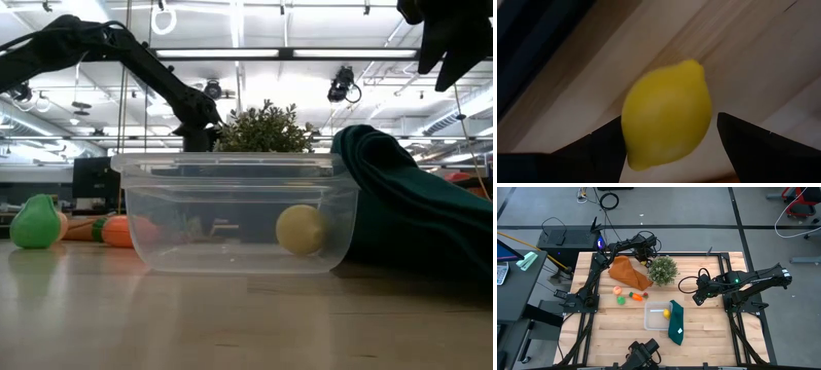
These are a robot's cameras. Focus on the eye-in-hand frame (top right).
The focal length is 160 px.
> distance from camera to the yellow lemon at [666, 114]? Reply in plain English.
78 mm.
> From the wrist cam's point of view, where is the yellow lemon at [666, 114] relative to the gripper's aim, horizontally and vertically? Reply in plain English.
Needs 7 mm left and 19 mm up to point at the yellow lemon at [666, 114].
